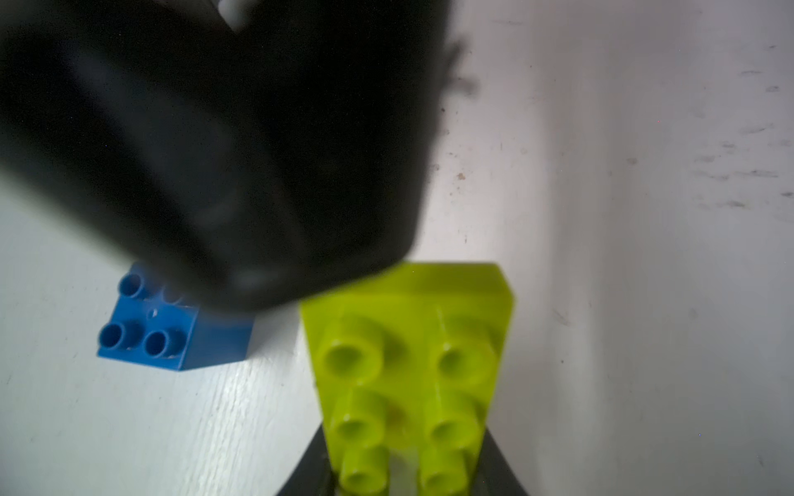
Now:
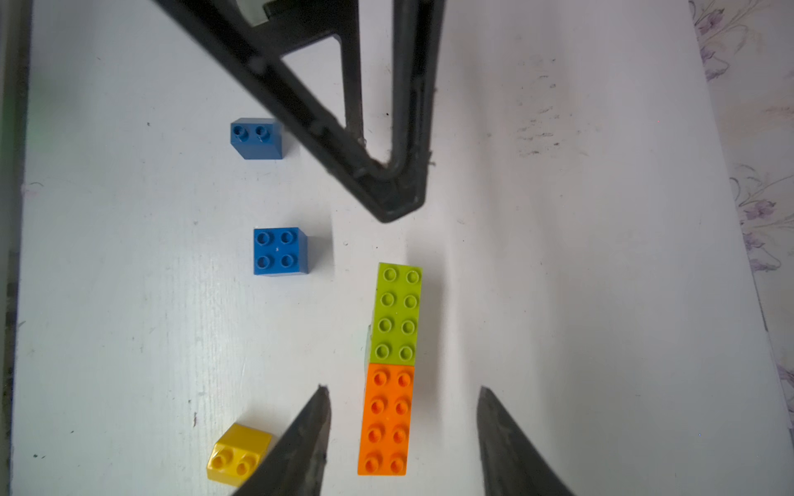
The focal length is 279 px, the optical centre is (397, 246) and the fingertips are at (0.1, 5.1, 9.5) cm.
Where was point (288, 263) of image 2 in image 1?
[163, 347]
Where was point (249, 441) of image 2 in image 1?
out of view
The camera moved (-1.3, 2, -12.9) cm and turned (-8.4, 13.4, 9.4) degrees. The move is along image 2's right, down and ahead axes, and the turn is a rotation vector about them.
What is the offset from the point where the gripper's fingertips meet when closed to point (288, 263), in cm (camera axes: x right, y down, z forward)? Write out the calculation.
Same point in image 1: (163, 347)
Lens distortion: small
With the camera's turn undone = (163, 347) rotated by (8.4, -13.4, -9.4) degrees = (66, 372)
Disparity in x = 66 − 288 = -222 px
Pixels from centre = 66 − 397 = -331 px
Depth = (focal length × move right − pixels from centre × move ahead) ÷ disparity = (279 × (-1.3) − (-331) × (-12.9)) ÷ (-222) = (-362.7 − 4269.9) ÷ (-222) = -4632.6 ÷ (-222) = 20.9 cm
Right of the camera = (x − centre x) × depth ÷ focal length = (288 − 397) × 20.9 ÷ 279 = -8.2 cm
Down from the camera = (y − centre y) × depth ÷ focal length = (263 − 246) × 20.9 ÷ 279 = 1.3 cm
Offset = (right, down, depth) − fingertips = (-8.2, 1.3, 20.9) − (0.1, 5.1, 9.5) = (-8.3, -3.8, 11.4) cm
Would closing now pinch that exact spot? no
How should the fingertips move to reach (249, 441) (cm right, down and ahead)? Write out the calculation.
Same point in image 1: out of view, so can't triangulate
Depth ≈ 20.6 cm
Right of the camera ≈ -10.9 cm
Down from the camera ≈ 13.5 cm
Offset = (right, down, depth) − fingertips = (-10.9, 13.5, 20.6) − (0.1, 5.1, 9.5) = (-11.0, 8.4, 11.1) cm
Would closing now pinch that exact spot? no
